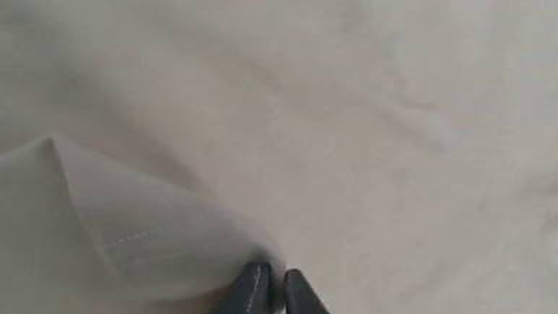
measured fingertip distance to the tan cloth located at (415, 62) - 123 millimetres.
